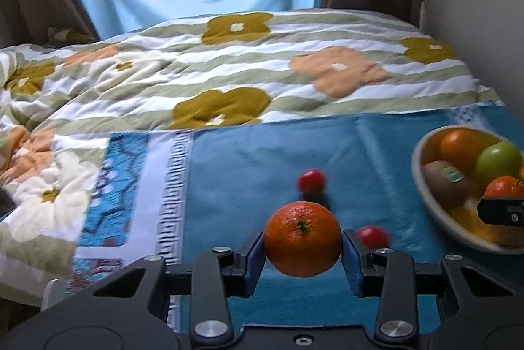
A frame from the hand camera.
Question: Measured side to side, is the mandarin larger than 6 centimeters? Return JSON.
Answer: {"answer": false}

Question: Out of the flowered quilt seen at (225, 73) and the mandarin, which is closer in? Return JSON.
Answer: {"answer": "mandarin"}

